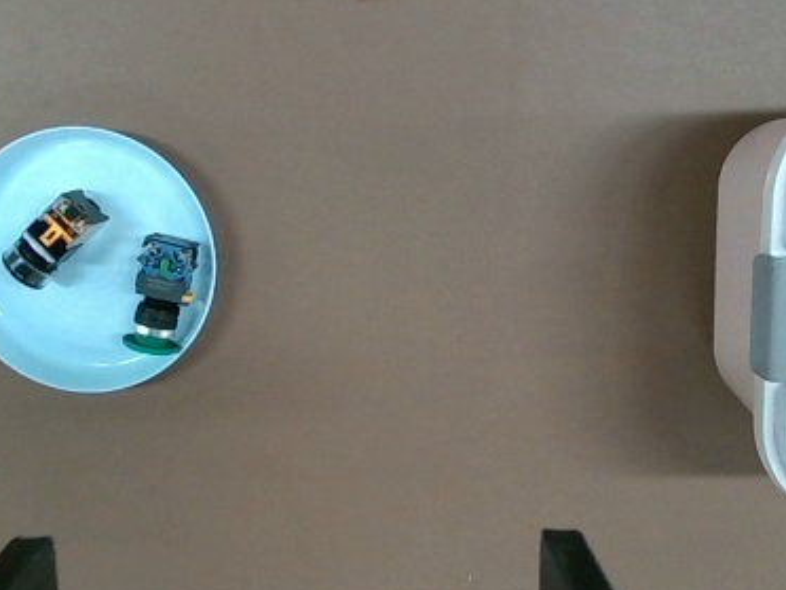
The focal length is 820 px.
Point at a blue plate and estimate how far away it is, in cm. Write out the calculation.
Location: (1, 337)
Opposite edges: (82, 127), (82, 392)
Span in pixels = 392 - 127 = 265 px
True span ≈ 18.5 cm
Distance = focal length · true span / span in pixels = 820 · 18.5 / 265 = 57.2 cm
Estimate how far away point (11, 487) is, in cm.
60.7
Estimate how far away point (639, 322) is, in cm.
56.9
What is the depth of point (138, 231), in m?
0.573
